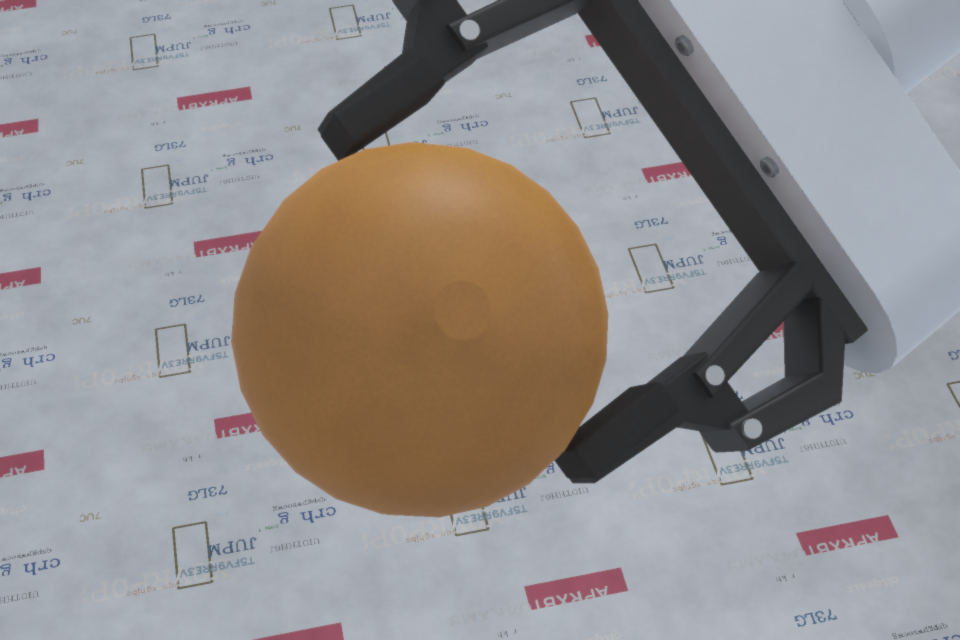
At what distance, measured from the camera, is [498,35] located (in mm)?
337

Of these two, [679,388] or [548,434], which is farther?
[679,388]

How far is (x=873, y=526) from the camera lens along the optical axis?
4.412 ft

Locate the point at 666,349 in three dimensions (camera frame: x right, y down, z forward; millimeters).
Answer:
(186, 29, 1493)

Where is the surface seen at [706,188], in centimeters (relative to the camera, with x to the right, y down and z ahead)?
(5.5, -3.2, 36.4)

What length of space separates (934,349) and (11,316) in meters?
0.937

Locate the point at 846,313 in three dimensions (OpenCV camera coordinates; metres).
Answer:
(0.086, -0.002, 0.352)

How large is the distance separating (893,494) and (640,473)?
0.231 m

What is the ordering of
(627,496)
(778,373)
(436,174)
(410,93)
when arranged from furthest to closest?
1. (778,373)
2. (627,496)
3. (410,93)
4. (436,174)

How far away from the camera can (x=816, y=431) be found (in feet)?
4.654

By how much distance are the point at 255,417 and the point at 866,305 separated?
143mm

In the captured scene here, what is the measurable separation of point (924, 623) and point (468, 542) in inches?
15.74

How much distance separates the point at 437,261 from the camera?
0.295 m

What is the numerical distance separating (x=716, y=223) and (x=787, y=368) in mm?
1264

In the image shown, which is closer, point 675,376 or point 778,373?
point 675,376

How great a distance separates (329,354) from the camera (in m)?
0.293

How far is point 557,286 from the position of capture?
0.304 meters

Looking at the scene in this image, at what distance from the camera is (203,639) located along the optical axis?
4.216 feet

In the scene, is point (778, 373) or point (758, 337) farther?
point (778, 373)

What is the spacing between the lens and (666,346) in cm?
149.5

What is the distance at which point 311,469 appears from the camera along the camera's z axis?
31.1 cm

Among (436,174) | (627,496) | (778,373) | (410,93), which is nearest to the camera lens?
(436,174)

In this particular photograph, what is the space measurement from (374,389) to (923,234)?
13.8 cm
